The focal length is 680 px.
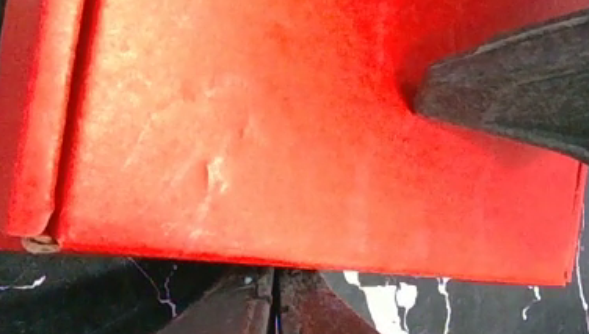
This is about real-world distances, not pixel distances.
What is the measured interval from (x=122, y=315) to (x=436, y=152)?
6.9 cm

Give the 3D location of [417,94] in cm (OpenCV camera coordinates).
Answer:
(2.2, -1.3, 12.0)

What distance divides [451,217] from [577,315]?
13.4cm

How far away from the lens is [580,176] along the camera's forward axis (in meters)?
0.157

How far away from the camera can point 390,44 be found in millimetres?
120

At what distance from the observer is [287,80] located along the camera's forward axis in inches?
4.24

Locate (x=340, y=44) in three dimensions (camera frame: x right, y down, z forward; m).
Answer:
(0.008, -0.020, 0.114)

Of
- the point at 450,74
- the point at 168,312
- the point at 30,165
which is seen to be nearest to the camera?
the point at 30,165

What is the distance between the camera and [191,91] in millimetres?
98

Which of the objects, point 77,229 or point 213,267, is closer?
point 77,229

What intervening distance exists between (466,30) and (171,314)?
0.082 m

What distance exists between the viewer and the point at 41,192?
0.289 ft

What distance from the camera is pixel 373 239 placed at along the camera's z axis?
12.1 centimetres

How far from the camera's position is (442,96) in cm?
11.6

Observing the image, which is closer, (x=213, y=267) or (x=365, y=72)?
(x=365, y=72)

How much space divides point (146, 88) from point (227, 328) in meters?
0.035

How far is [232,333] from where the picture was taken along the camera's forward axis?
90 millimetres

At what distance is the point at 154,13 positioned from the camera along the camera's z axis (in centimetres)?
9.4

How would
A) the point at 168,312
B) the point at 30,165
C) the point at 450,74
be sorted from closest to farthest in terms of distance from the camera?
the point at 30,165 → the point at 450,74 → the point at 168,312

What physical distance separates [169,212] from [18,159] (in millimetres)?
22

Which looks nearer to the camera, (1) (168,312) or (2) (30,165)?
(2) (30,165)

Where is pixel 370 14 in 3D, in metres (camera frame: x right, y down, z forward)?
(0.013, -0.026, 0.117)
